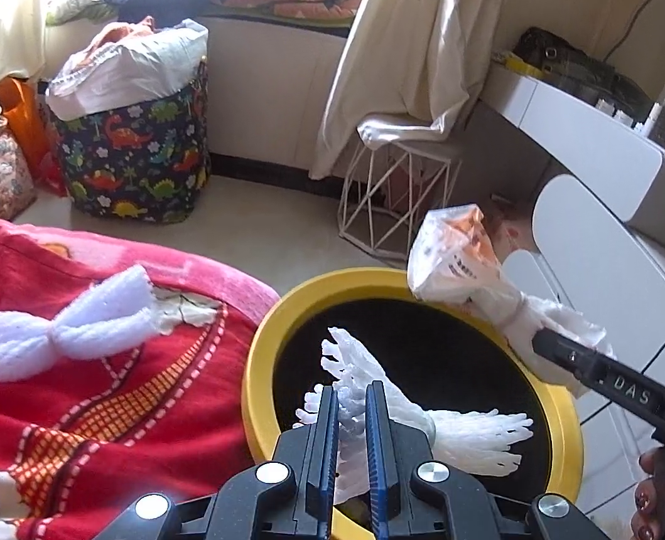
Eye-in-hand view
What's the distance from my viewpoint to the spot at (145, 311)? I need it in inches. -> 9.0 in
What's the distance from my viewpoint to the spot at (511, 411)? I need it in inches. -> 12.4 in
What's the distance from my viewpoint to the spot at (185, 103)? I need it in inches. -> 39.1 in
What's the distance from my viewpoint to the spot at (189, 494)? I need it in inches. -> 7.2 in
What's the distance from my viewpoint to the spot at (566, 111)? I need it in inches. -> 26.3 in
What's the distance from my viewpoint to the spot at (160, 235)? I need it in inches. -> 45.0 in
